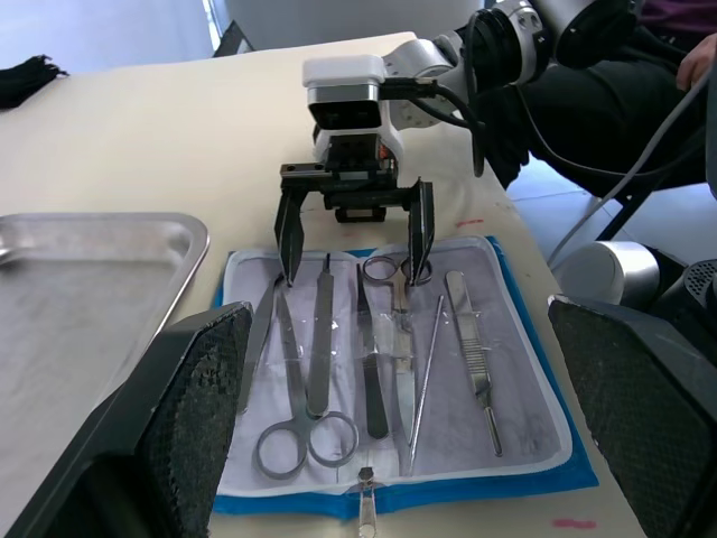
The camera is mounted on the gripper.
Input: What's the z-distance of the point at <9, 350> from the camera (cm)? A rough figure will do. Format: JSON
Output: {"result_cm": 26}
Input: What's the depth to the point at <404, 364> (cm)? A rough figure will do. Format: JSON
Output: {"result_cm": 23}
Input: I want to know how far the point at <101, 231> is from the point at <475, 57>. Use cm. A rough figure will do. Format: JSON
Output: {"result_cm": 31}
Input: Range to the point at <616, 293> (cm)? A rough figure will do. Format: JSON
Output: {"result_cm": 40}
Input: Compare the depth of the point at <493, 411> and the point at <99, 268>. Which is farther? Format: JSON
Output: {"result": "point at <99, 268>"}
